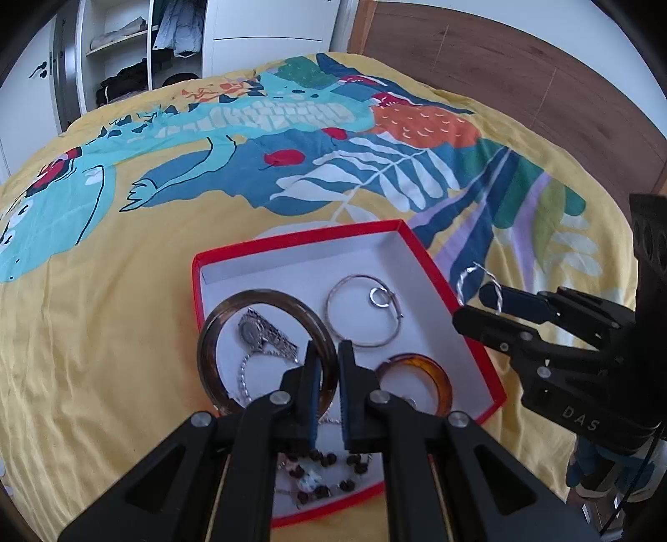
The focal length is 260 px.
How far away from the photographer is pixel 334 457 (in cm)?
15.1

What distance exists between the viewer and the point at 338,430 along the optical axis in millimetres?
166

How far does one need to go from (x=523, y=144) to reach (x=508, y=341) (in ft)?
1.682

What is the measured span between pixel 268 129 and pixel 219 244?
30.1 cm

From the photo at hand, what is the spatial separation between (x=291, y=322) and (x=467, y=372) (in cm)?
16.1

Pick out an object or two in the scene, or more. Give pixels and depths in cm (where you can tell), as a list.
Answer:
- yellow duvet (104,313)
- thin silver hoop (363,311)
- large brown bangle (250,298)
- wooden headboard (521,63)
- red box (434,267): 22.8 cm
- silver watch (263,332): 19.6 cm

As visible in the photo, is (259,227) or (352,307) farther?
(259,227)

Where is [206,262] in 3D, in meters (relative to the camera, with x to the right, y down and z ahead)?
(-0.100, -0.016, 0.191)

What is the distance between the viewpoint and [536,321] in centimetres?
12.9

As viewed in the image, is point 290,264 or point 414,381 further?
point 290,264

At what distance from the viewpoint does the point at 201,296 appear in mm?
180

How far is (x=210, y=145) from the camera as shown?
1.146 feet

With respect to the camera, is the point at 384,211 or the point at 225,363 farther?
the point at 384,211

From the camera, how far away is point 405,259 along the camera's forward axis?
9.96 inches

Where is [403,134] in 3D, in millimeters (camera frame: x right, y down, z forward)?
(152, -305, 456)

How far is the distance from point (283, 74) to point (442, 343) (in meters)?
0.953

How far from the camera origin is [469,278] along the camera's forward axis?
0.879ft

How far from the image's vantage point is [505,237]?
323mm
